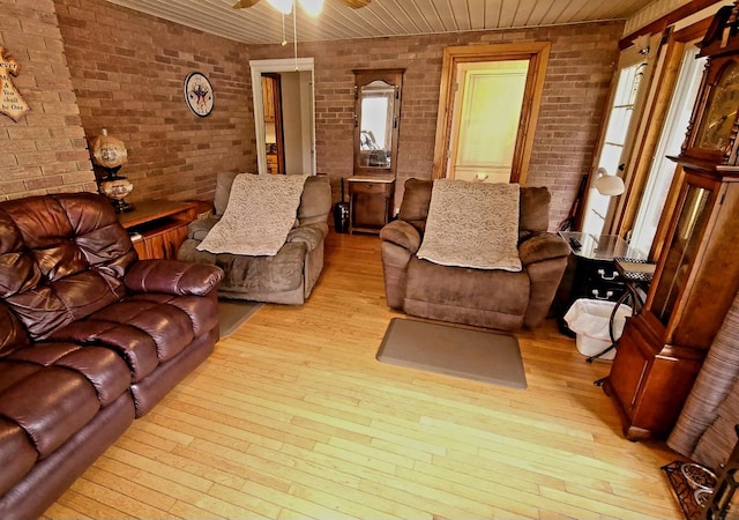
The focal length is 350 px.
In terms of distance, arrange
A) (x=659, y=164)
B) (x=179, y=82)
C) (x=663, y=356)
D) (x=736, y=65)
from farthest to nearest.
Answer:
(x=179, y=82) > (x=659, y=164) > (x=663, y=356) > (x=736, y=65)

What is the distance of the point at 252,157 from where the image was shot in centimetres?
509

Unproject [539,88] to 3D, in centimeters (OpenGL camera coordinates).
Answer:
(186, 188, -383)

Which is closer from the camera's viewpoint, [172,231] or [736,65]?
[736,65]

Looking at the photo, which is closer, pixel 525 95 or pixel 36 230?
pixel 36 230

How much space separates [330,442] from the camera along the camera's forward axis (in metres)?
1.63

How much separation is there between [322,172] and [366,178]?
0.79 meters

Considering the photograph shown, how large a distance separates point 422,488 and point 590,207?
3481mm

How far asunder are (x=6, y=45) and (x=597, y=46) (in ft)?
15.5

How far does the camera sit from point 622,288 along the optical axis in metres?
2.39

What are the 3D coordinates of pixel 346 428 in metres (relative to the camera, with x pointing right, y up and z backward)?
(-0.11, -0.82, -1.71)

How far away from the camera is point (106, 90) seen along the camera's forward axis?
297 cm

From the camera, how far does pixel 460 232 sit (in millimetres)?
2836

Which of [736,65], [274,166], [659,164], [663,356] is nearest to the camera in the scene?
[736,65]

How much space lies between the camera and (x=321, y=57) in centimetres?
445

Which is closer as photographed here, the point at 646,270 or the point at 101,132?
the point at 646,270

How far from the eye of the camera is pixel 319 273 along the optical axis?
3.22m

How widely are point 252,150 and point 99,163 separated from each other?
8.64 ft

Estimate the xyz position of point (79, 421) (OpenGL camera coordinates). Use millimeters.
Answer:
(-1080, -599, -1303)

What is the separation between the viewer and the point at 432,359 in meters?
2.20

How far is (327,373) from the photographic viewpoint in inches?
82.0

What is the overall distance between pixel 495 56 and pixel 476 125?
49.5 inches

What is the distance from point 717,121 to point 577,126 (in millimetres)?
2805
